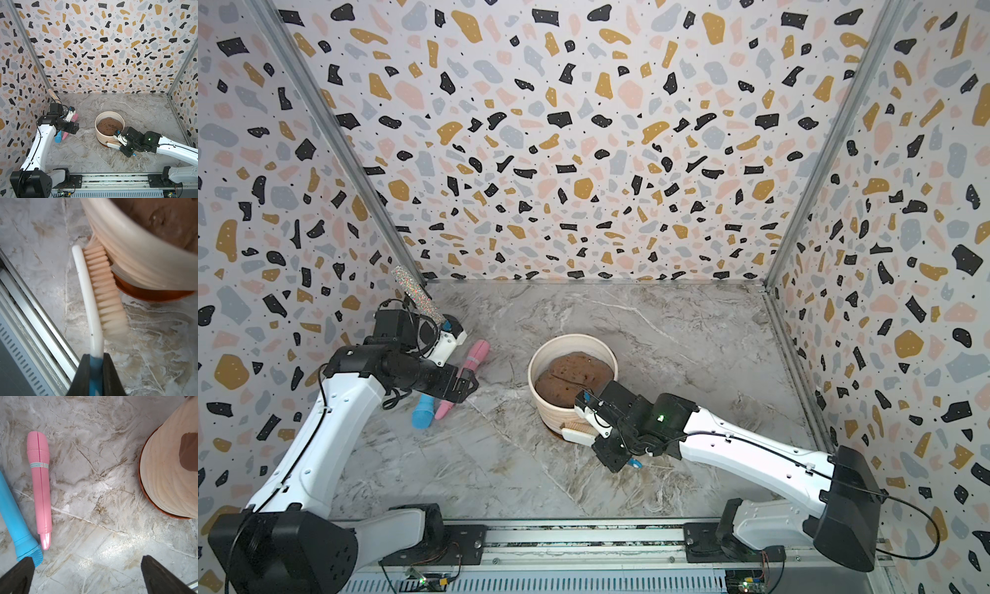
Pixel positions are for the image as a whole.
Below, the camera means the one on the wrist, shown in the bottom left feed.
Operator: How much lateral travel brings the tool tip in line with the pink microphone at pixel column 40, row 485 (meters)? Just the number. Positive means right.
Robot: -0.100
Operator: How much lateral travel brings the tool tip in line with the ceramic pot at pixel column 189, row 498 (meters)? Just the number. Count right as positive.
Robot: +0.138
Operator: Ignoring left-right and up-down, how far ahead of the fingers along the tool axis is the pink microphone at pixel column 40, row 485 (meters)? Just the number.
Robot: 0.158
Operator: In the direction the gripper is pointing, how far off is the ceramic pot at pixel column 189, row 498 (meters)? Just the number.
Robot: 0.073
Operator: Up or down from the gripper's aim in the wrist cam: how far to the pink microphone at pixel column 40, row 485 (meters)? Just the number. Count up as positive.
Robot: +0.007
